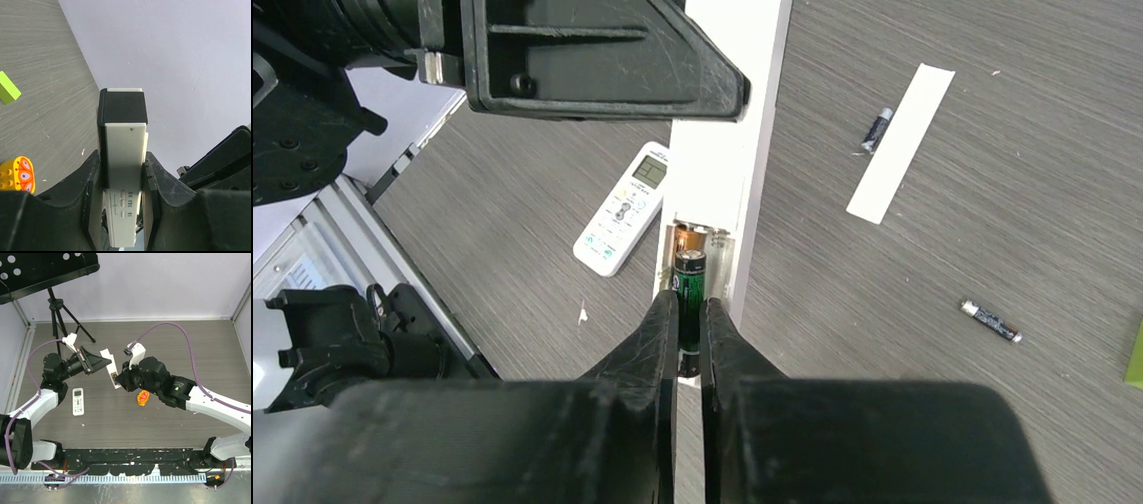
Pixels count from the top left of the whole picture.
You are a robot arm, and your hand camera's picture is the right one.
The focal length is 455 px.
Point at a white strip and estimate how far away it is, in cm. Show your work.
Pixel: (901, 142)
Endpoints: (885, 134), (917, 149)
Apparent span = √((917 - 885)² + (149 - 134)²) = 35 px
Real span ≈ 2.8 cm
Distance = focal length × real span / apparent span = 455 × 2.8 / 35 = 36.4 cm
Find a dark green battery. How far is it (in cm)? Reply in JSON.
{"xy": [688, 281], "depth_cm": 14.0}
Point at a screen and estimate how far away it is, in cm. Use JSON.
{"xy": [649, 171], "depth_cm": 42.2}
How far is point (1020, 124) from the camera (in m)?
0.360
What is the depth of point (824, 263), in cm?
37.5
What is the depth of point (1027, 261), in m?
0.333
